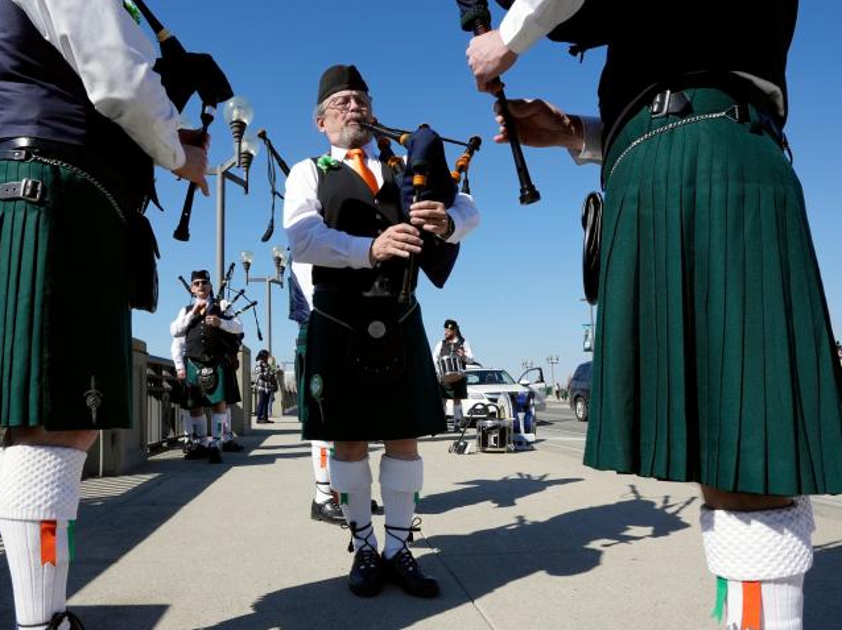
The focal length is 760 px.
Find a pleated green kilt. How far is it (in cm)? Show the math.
Pixel: (714, 319)
Edge pixels: (686, 90), (750, 489)
Apparent span = √((750 - 686)² + (489 - 90)²) = 404 px
True span ≈ 64.1 cm
Depth = focal length × true span / apparent span = 760 × 64.1 / 404 = 120.6 cm
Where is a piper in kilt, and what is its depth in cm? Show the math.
Pixel: (368, 326)
Edge pixels: (345, 65), (380, 587)
Apparent span = √((380 - 345)² + (587 - 65)²) = 523 px
True span ≈ 151.8 cm
Depth = focal length × true span / apparent span = 760 × 151.8 / 523 = 220.6 cm
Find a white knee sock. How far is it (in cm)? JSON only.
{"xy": [764, 616], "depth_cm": 120.3}
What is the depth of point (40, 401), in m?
1.38
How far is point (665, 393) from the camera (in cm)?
124.1
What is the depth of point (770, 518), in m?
1.20
